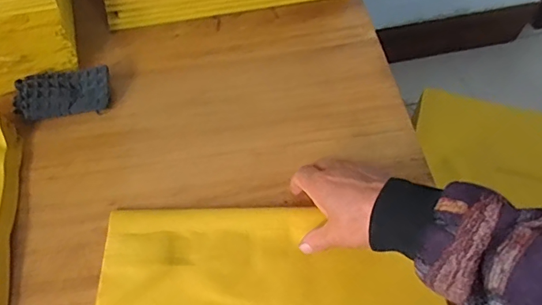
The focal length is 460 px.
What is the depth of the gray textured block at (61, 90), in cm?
53.2
